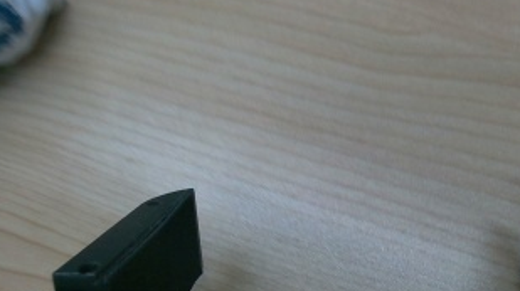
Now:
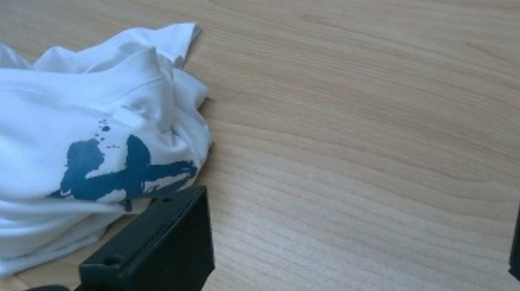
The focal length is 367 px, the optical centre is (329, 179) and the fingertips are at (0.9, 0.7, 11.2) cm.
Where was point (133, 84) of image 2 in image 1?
out of view
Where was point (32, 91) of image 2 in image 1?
out of view
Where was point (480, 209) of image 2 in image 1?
[417, 66]
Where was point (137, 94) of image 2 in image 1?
out of view
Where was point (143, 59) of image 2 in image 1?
out of view
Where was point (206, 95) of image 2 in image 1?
out of view
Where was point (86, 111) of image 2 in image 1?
out of view
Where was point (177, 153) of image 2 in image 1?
out of view
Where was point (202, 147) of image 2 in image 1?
out of view
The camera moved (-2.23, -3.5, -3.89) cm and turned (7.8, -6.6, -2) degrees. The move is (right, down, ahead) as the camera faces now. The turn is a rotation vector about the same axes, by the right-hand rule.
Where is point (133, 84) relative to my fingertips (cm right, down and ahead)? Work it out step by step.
Same point in image 1: out of view, so can't triangulate
Depth by eye ≈ 16.8 cm
Right of the camera = (x - centre x) · depth / focal length = (133 - 329) · 16.8 / 367 = -9.0 cm
Down from the camera = (y - centre y) · depth / focal length = (84 - 179) · 16.8 / 367 = -4.3 cm
Offset = (right, down, depth) - fingertips = (-9.0, -4.3, 16.8) - (0.9, 0.7, 11.2) = (-9.9, -5.0, 5.6) cm
Is that point where the fingertips would close? no
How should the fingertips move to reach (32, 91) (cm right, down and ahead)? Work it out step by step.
Same point in image 1: out of view, so can't triangulate
Depth by eye ≈ 16.7 cm
Right of the camera = (x - centre x) · depth / focal length = (32 - 329) · 16.7 / 367 = -13.5 cm
Down from the camera = (y - centre y) · depth / focal length = (91 - 179) · 16.7 / 367 = -4.0 cm
Offset = (right, down, depth) - fingertips = (-13.5, -4.0, 16.7) - (0.9, 0.7, 11.2) = (-14.4, -4.7, 5.5) cm
Is that point where the fingertips would close? no
